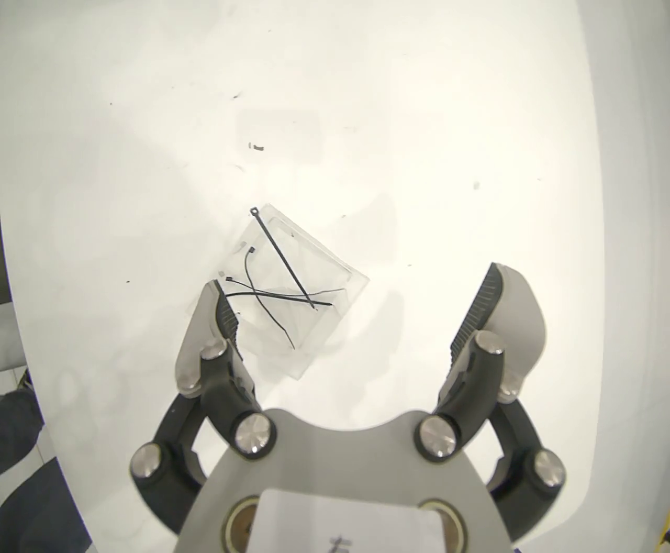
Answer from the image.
Prompt: How far apart, point to point, are the point at x=82, y=95 and the point at x=577, y=401 (m)?
Response: 0.550

Prompt: Distance, the point at x=413, y=195 to the point at x=440, y=278 (m)?
Response: 0.078

Prompt: How much deeper does the point at x=577, y=401 sit in the image than the point at x=82, y=95 (m)?
Response: 0.105

Prompt: Can you tell me which is farther away, the point at x=413, y=195 or the point at x=199, y=179?
Response: point at x=413, y=195

